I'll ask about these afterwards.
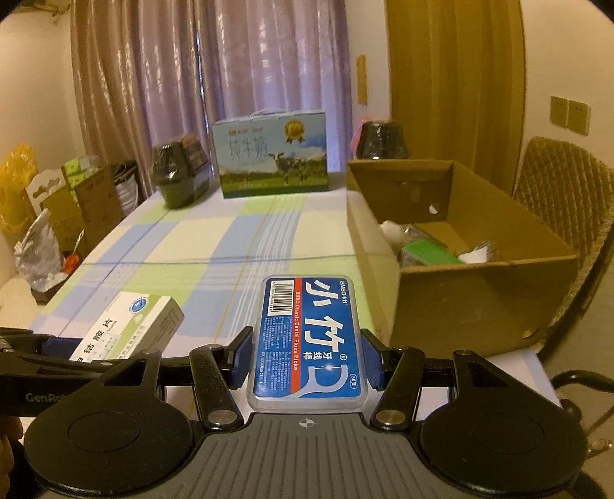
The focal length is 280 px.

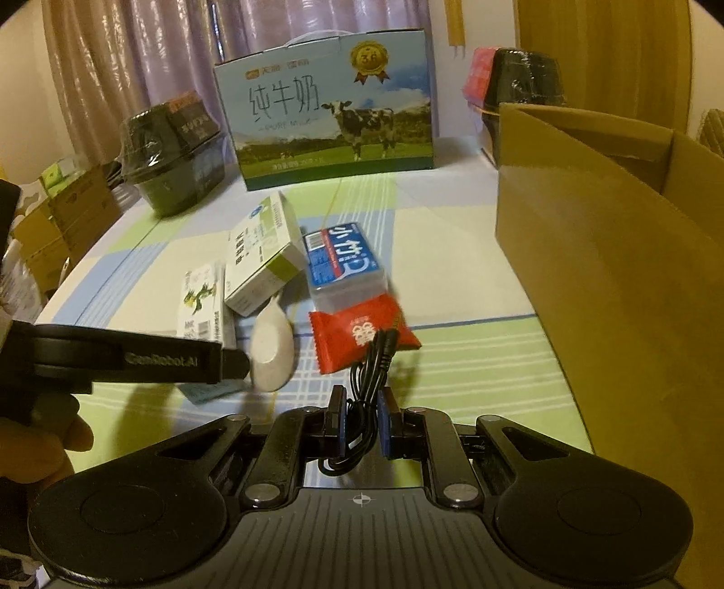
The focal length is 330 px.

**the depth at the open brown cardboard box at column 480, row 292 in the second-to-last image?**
20.8 cm

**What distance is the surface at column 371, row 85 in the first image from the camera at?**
87.1 cm

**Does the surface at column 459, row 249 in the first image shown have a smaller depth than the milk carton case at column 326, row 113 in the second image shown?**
no

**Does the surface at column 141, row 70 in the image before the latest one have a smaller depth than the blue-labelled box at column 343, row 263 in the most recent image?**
no

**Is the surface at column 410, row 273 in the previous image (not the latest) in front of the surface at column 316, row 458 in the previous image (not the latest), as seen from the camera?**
no

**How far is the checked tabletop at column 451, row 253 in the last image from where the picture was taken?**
28.3 cm

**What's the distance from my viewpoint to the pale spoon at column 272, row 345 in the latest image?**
21.4 cm

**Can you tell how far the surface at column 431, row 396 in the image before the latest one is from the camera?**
22.7 cm

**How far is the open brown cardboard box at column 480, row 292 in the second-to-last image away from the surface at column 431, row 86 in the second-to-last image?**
73.0 cm

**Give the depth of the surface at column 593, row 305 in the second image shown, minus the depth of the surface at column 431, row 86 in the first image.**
-51.3 cm

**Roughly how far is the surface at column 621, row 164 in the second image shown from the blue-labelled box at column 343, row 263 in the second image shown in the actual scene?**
26.9 cm

